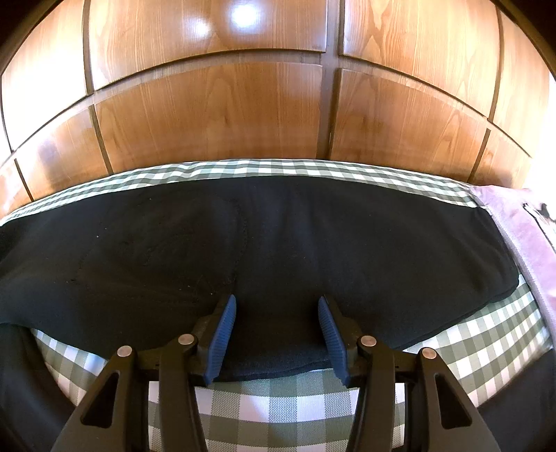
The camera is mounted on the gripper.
- What distance is pixel (154, 225) from the camera at, in mm? A rough figure will do. Leave out the unit.
= 166
- So how far is pixel (207, 229) from pixel (414, 82), in mm? A rough figure will do. Leave out the unit.
= 380
- Estimate how far from the lens pixel (184, 347) is. (Unit: mm) A rough figure will do. Leave out the unit.
= 69
- From where the camera stands, is pixel (207, 229) or pixel (313, 85) closer?
= pixel (207, 229)
- I'd like to know which is nearer the camera: pixel (412, 125) or pixel (414, 82).
= pixel (414, 82)
- Could you estimate how far pixel (335, 353) is from the camera, in mm? A rough figure will do. Leave out the unit.
= 79
